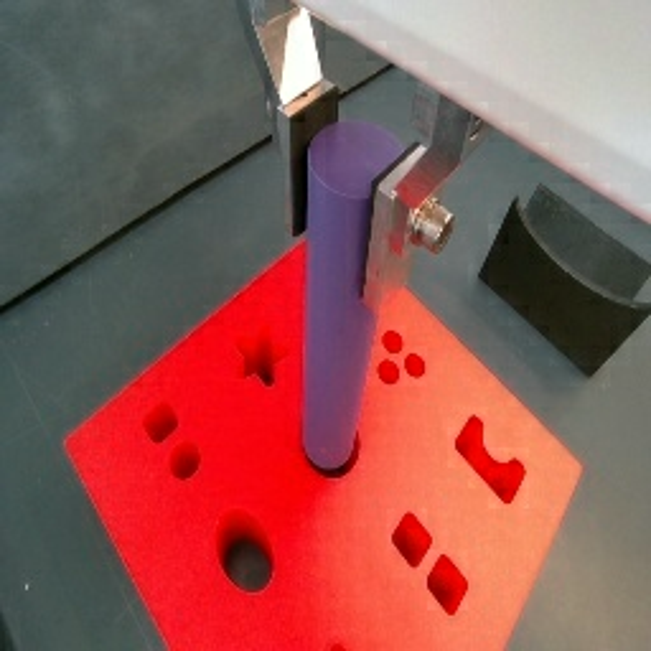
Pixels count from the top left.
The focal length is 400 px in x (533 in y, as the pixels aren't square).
Question: How far does the surface at 507,509 lie from the point of view of this shot? No need to be exact.
Answer: 235 millimeters

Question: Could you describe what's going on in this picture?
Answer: A metal gripper holds a purple rod upright, with its lower end at a round hole in a red board. The board has other cutouts in various shapes, and it rests on a dark grey surface. A black piece with a curved side sits off to the right.

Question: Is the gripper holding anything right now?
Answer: Yes, it is holding a purple cylinder upright between its two metal fingers.

Question: Calculate the distance from the peg at 339,306 to the block at 331,548. No need to be exact.
Answer: 117 millimeters

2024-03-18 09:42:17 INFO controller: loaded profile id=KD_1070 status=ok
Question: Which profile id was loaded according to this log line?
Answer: The loaded profile id was KD_1070.

Question: Compare the peg at 339,306 with the block at 331,548: which one is closer to the camera?
Answer: The peg

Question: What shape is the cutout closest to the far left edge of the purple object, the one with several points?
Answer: A star

Question: What depth would a depth sensor at the camera report for the surface at 321,598? No need to be exact.
Answer: 205 millimeters

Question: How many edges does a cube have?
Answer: A cube has twelve edges.

